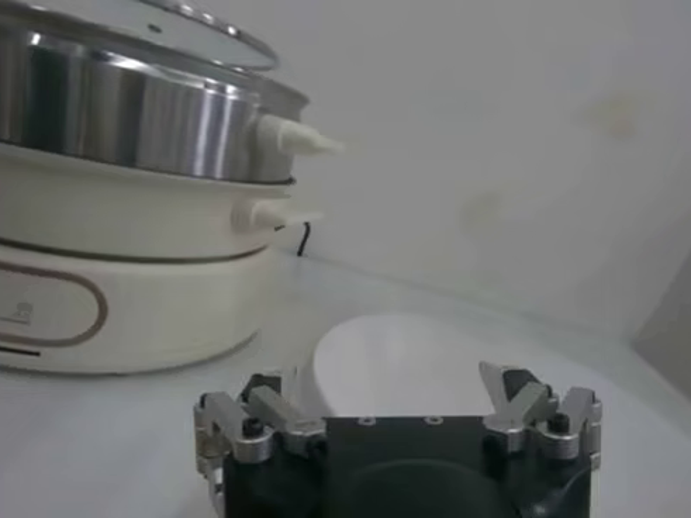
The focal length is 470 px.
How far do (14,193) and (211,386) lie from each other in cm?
17.7

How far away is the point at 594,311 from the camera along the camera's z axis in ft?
2.274

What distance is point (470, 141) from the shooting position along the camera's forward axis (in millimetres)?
675

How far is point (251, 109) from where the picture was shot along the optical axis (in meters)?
0.325

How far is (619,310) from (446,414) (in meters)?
0.470

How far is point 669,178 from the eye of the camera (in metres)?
0.632

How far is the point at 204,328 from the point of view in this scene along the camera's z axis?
34.9cm

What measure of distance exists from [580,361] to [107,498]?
0.527 metres

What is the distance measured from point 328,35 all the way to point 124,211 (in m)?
0.505

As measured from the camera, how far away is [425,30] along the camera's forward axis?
658 mm

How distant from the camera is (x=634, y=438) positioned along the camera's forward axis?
1.185 feet

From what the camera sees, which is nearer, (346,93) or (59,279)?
(59,279)

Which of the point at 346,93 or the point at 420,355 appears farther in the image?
the point at 346,93

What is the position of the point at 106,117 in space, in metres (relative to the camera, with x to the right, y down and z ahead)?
(-0.138, -0.082, 0.277)

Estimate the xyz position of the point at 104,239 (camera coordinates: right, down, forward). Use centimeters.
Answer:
(-15.0, -1.2, 29.9)

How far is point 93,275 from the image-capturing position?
0.983 ft

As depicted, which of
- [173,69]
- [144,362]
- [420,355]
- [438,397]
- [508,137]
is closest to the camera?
[173,69]

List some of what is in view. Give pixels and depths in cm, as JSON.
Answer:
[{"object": "plate", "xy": [407, 361], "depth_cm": 44.2}]
